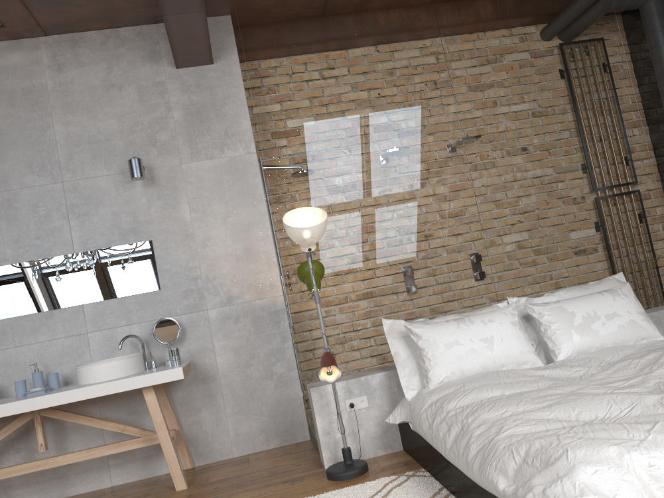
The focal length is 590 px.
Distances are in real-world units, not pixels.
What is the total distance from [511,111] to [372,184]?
1.17 meters

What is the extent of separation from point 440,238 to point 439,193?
12.3 inches

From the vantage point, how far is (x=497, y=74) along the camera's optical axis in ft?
14.0

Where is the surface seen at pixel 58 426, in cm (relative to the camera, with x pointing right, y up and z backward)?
(-194, -126, -418)

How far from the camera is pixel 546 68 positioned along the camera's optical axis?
4317mm

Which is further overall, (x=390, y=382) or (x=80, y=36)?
(x=80, y=36)

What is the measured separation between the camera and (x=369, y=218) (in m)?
4.01

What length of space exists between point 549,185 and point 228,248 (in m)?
2.41

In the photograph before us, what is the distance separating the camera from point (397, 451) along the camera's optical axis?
12.0ft

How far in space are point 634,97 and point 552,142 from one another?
0.77 meters

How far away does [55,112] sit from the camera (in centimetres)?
440

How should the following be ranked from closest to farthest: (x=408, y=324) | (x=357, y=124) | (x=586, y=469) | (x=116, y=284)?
(x=586, y=469) < (x=408, y=324) < (x=357, y=124) < (x=116, y=284)

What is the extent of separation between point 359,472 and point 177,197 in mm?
2403

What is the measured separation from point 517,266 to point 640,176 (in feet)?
3.94

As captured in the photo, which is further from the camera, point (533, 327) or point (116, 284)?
point (116, 284)

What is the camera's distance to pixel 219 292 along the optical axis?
14.6 feet

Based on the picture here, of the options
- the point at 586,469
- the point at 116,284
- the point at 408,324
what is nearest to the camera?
the point at 586,469

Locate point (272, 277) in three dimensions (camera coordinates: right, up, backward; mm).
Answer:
(-457, -218, -4507)

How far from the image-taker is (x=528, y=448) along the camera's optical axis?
6.83ft

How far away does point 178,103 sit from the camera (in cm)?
454

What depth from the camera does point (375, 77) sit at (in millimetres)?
4121

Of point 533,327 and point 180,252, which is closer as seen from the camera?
point 533,327

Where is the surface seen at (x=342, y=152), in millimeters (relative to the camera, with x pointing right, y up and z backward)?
(73, 664, -4031)
